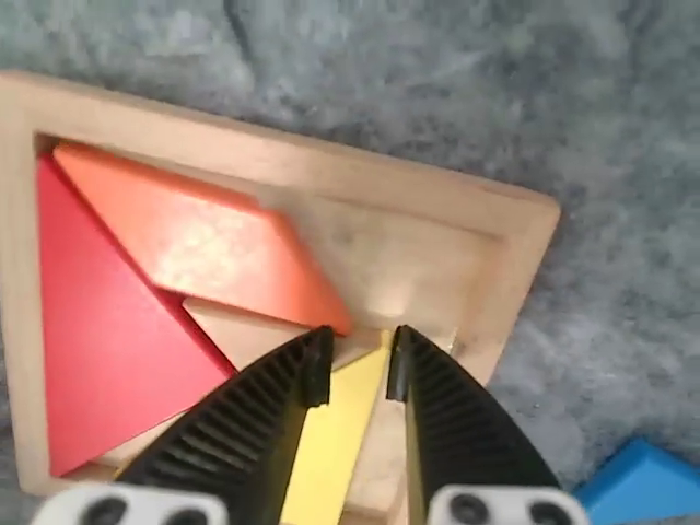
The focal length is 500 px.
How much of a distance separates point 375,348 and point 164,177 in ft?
0.21

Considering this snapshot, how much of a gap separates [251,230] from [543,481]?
3.02 inches

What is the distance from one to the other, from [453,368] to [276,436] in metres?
0.04

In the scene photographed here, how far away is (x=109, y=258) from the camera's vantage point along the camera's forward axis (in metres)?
0.12

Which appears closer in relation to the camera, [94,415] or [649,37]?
[649,37]

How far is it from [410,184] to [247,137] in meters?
0.04

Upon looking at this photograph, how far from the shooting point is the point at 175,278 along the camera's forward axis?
0.402 ft

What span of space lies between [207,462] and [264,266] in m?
0.05

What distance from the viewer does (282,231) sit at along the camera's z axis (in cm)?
11.5

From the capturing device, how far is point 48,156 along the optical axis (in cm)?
11.0

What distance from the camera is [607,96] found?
99 mm

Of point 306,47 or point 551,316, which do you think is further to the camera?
point 551,316

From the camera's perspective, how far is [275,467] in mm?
88

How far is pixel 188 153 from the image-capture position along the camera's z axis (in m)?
0.11

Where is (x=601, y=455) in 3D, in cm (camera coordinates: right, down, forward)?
(7.3, 5.7, 14.3)

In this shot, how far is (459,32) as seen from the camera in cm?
9.5

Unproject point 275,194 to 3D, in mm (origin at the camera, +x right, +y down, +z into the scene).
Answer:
(-16, -14, 113)

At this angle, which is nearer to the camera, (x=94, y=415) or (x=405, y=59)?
(x=405, y=59)

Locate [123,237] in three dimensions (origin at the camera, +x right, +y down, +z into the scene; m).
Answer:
(-0.052, -0.004, 0.118)

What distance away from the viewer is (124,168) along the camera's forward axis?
111 mm

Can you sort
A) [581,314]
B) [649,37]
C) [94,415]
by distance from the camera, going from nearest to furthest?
[649,37] < [581,314] < [94,415]

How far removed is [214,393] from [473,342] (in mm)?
62

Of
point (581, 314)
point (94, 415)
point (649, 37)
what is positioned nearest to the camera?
point (649, 37)
